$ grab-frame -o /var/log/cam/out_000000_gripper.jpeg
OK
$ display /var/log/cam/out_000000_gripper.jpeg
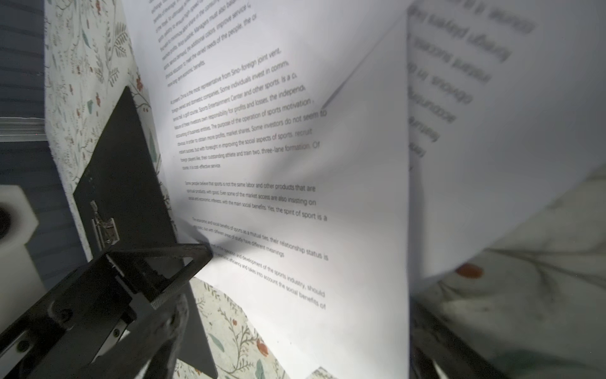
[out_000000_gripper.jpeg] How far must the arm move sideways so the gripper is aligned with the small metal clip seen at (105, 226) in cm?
31.9 centimetres left
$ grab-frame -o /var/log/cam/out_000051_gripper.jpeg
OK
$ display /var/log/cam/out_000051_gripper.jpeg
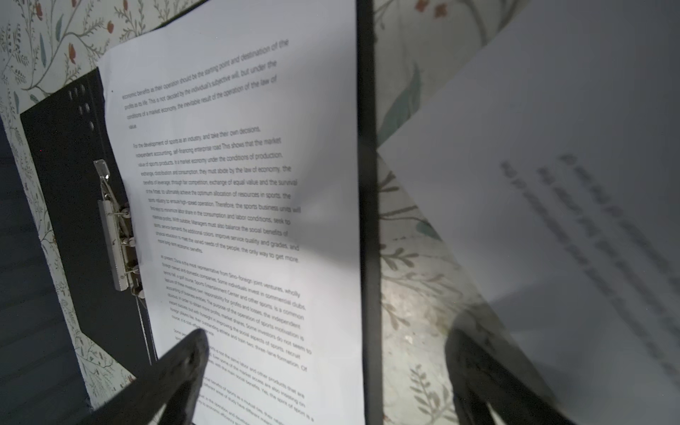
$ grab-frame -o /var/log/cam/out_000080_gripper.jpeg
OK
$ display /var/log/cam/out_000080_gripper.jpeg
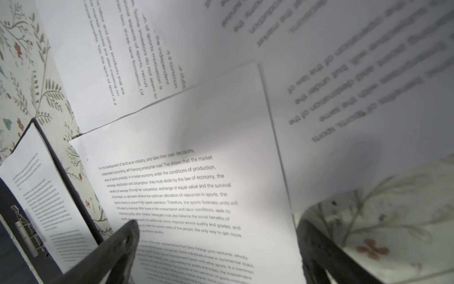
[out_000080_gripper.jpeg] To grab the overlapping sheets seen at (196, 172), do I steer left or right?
Left
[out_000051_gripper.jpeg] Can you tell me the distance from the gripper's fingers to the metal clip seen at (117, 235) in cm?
~19.4 centimetres
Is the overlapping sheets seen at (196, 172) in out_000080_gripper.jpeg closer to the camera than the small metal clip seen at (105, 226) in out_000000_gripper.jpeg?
Yep
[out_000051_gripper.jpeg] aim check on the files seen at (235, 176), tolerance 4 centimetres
Nope
